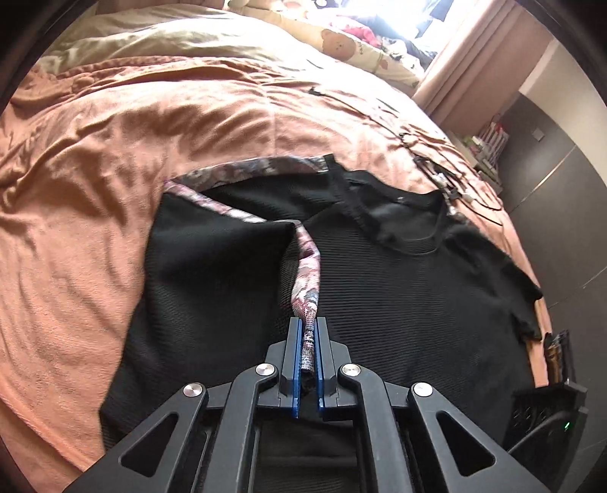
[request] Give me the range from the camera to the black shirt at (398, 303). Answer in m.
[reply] Maybe 0.204 meters.
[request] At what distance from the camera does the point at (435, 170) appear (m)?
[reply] I'd estimate 0.401 meters.
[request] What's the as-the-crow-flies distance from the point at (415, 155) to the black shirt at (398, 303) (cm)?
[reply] I get 34.6 centimeters.
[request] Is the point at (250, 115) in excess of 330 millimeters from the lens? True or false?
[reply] False.
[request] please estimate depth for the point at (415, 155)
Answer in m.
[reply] About 0.395 meters.
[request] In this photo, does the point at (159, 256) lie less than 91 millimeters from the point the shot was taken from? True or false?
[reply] False.
